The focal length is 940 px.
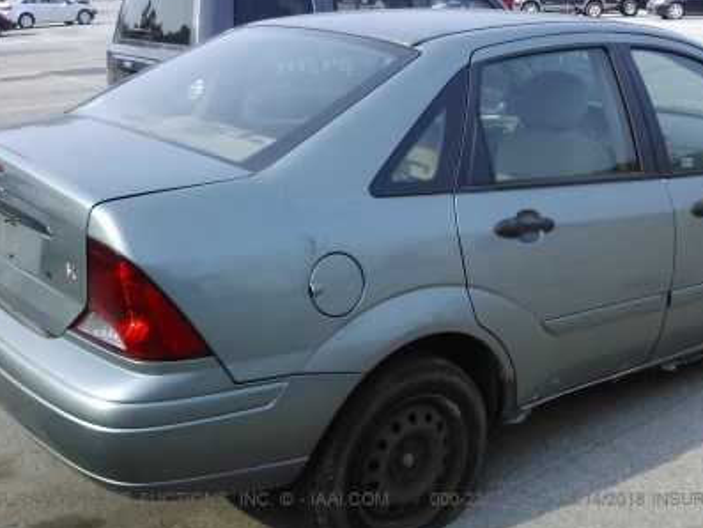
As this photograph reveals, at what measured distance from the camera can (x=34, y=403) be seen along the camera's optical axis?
2.80m

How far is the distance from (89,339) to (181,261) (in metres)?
0.39

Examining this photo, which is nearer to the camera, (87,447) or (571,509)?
(87,447)

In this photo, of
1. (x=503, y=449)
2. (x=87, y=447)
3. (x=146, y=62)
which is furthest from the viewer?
(x=146, y=62)

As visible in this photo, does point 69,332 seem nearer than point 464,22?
Yes

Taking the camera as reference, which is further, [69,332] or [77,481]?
[77,481]

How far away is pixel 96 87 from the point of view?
53.5ft

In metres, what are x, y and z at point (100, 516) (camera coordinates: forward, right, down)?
(3.37, -0.88, 0.89)

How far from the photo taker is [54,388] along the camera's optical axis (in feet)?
8.95

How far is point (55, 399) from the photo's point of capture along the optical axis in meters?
2.72

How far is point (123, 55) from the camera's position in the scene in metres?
7.87

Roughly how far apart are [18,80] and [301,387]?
651 inches

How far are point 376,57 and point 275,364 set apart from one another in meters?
1.24

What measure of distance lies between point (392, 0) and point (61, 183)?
5.93m

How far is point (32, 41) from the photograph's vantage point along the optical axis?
29.9 meters

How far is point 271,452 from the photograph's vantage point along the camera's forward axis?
2770 millimetres

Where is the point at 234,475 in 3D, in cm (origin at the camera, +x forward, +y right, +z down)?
(275, -34, 61)

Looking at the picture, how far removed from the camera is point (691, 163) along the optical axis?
3.87m

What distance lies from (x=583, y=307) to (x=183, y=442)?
159 cm

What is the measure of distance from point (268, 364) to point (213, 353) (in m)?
0.17

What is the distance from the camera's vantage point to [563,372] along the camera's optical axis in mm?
3507

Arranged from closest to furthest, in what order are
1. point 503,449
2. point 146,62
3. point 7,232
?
point 7,232
point 503,449
point 146,62

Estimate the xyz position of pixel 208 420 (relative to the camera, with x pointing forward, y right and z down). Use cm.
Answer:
(263, -40, 43)
